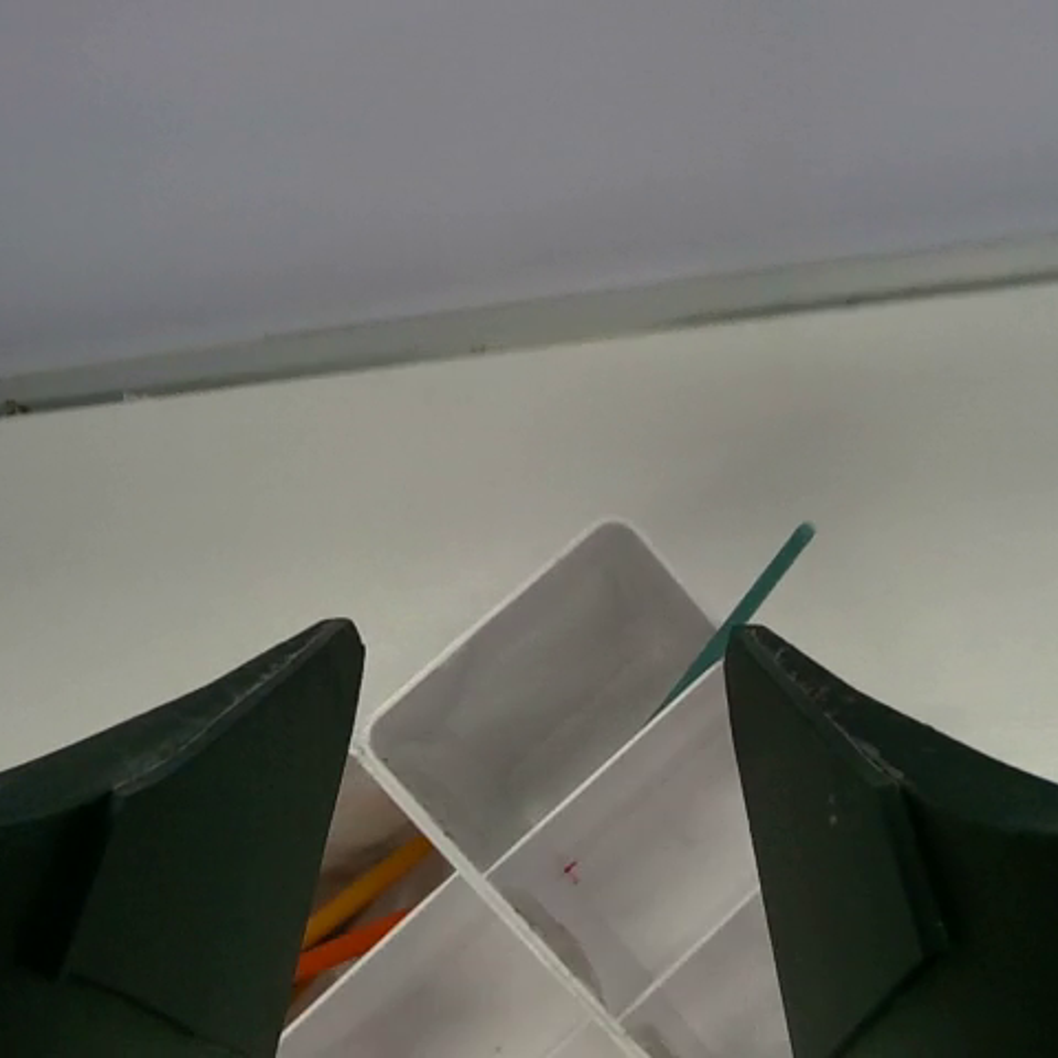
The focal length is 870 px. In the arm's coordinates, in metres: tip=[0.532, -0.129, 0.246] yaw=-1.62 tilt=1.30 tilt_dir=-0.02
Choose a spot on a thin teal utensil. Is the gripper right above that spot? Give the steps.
Thin teal utensil: at (799, 541)
Spot straight below the gripper: (624, 800)
Offset right in the image: about 0.076 m
Offset up in the image: about 0.104 m
Image right, in the arm's axes = (cos(yaw), sin(yaw)) = (cos(-1.62), sin(-1.62)) = (-0.049, -0.999)
Image up, in the arm's axes = (-sin(yaw), cos(yaw)) = (0.999, -0.049)
Move = offset right * image right + offset up * image up = 0.076 * (-0.049, -0.999) + 0.104 * (0.999, -0.049) = (0.100, -0.081) m
Target = tip + move = (0.532, -0.129) + (0.100, -0.081) = (0.632, -0.210) m
Length of the move = sqrt(0.100^2 + (-0.081)^2) = 0.129 m
Lined up (within 0.02 m)? 0.129 >= 0.02, so no
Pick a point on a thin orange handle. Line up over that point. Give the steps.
Thin orange handle: at (320, 957)
Spot straight below the gripper: (624, 800)
Offset right in the image: about -0.098 m
Offset up in the image: about -0.056 m
Image right, in the arm's axes = (cos(yaw), sin(yaw)) = (cos(-1.62), sin(-1.62)) = (-0.049, -0.999)
Image up, in the arm's axes = (-sin(yaw), cos(yaw)) = (0.999, -0.049)
Move = offset right * image right + offset up * image up = -0.098 * (-0.049, -0.999) + (-0.056) * (0.999, -0.049) = (-0.051, 0.101) m
Target = tip + move = (0.532, -0.129) + (-0.051, 0.101) = (0.481, -0.028) m
Length of the move = sqrt((-0.051)^2 + 0.101^2) = 0.113 m
Already lined up (within 0.02 m)? 0.113 >= 0.02, so no
